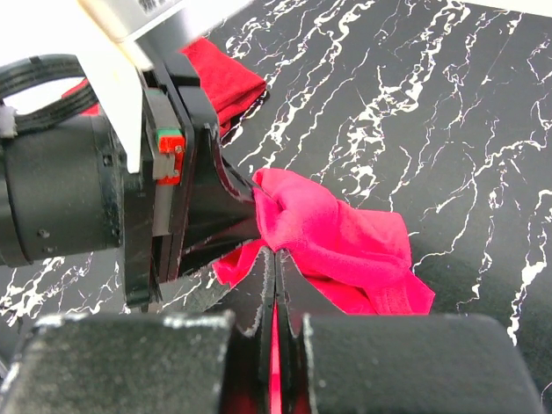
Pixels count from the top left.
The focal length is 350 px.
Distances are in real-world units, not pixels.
- point <11, 396> ↔ point <186, 268> distance: 0.157 meters
- point <156, 99> depth from viewpoint: 0.117 meters
- point <442, 45> depth (from camera): 0.465 meters
